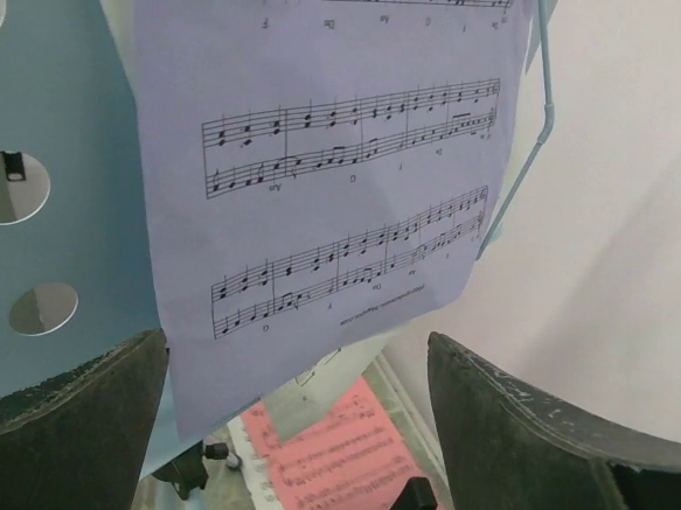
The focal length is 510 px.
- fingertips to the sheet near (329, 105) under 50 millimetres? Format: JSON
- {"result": false}
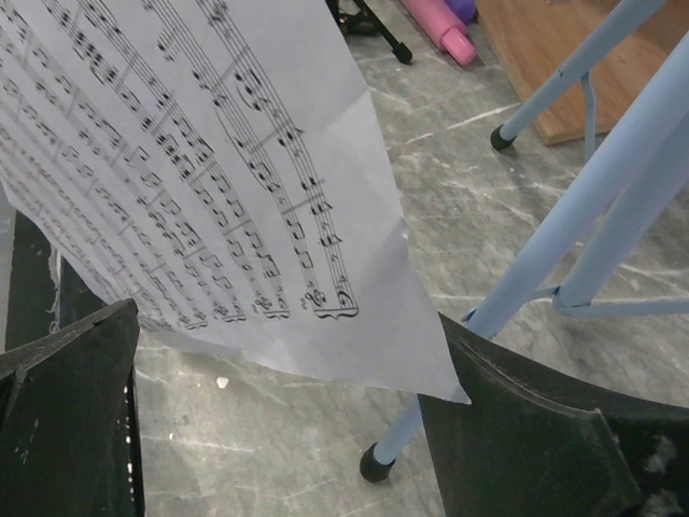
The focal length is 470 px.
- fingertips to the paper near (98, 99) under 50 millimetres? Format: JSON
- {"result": false}
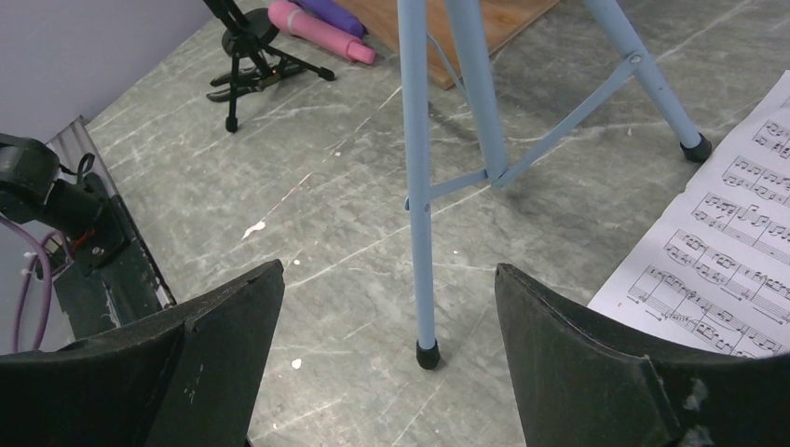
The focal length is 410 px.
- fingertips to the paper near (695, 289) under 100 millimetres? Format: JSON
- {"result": false}
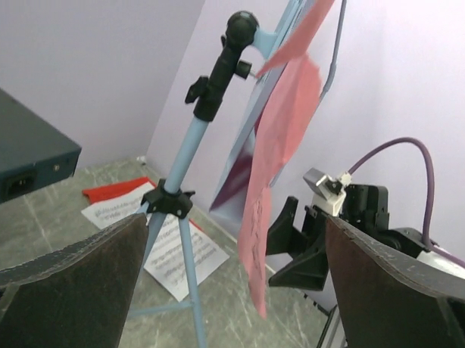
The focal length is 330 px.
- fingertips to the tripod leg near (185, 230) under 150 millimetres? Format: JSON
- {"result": false}
